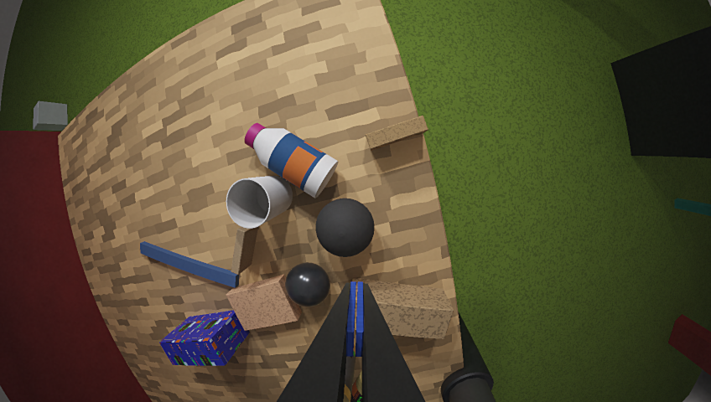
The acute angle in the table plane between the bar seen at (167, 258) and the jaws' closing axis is 8 deg.
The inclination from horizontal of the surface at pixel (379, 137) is 0 deg.
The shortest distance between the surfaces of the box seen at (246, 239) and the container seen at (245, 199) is 0.021 m.
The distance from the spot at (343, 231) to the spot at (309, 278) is 0.077 m.
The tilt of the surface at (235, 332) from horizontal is 90 deg.
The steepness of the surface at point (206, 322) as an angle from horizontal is 90 deg.
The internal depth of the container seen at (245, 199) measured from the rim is 0.076 m.
